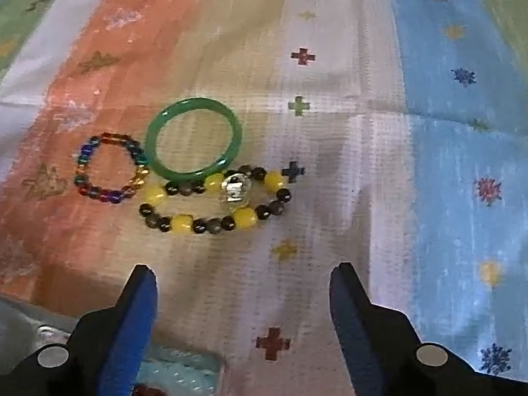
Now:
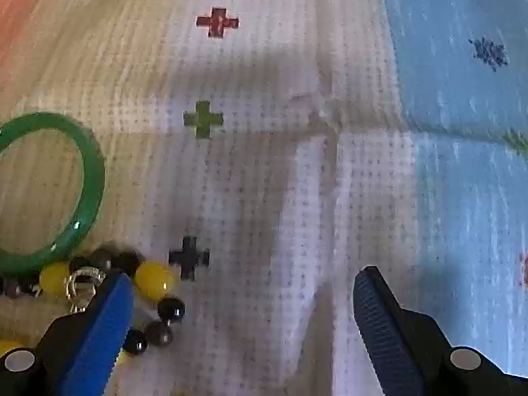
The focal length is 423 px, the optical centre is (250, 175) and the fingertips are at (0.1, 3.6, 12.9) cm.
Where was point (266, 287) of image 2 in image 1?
[334, 184]
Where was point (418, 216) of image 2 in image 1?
[413, 154]
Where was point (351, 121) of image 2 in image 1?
[378, 108]
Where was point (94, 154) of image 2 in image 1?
[236, 121]
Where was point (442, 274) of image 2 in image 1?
[426, 185]
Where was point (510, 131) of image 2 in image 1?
[472, 118]
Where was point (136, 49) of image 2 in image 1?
[256, 68]
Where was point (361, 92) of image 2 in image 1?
[384, 95]
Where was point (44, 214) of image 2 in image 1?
[204, 152]
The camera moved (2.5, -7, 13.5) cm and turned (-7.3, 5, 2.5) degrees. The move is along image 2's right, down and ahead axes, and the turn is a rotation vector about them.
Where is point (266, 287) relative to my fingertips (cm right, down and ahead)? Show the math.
Match in image 1: (334, 184)
Lens distortion: small
Without the rotation = (334, 184) rotated by (7.3, -5, -2.5) degrees = (296, 127)
Shift in y = 127 - 287 = -160 px
Pixels from centre = 127 - 175 = -48 px
Depth = (focal length · move down - pixels from centre · move ahead) / shift = (423 · (-7) - (-48) · 13.5) / (-160) = (-2961 - (-648)) / (-160) = -2313 / (-160) = 14.5 cm
Right of the camera = (x - centre x) · depth / focal length = (266 - 250) · 14.5 / 423 = 0.5 cm
Down from the camera = (y - centre y) · depth / focal length = (287 - 175) · 14.5 / 423 = 3.8 cm
Offset = (right, down, depth) - fingertips = (0.5, 3.8, 14.5) - (0.1, 3.6, 12.9) = (0.4, 0.2, 1.6) cm
Between the fingers? maybe
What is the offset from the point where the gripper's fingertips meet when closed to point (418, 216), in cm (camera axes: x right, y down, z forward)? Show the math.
Match in image 1: (413, 154)
Lens distortion: small
Without the rotation = (413, 154) rotated by (7.3, -5, -2.5) degrees = (372, 94)
Shift in y = 94 - 216 = -122 px
Pixels from centre = 94 - 175 = -81 px
Depth = (focal length · move down - pixels from centre · move ahead) / shift = (423 · (-7) - (-81) · 13.5) / (-122) = (-2961 - (-1093.5)) / (-122) = -1867.5 / (-122) = 15.3 cm
Right of the camera ≈ 6.5 cm
Down from the camera ≈ 1.6 cm
Offset = (right, down, depth) - fingertips = (6.5, 1.6, 15.3) - (0.1, 3.6, 12.9) = (6.4, -2.0, 2.4) cm
Between the fingers? no
